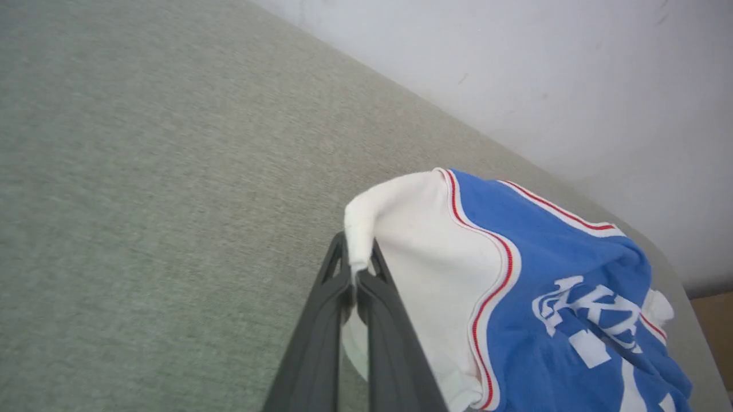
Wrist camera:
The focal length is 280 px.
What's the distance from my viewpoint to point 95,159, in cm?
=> 14.2
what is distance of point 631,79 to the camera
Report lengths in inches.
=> 15.6
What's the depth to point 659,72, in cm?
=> 37.9
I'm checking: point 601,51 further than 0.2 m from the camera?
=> Yes
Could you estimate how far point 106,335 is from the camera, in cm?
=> 11.4
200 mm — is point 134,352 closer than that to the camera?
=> Yes
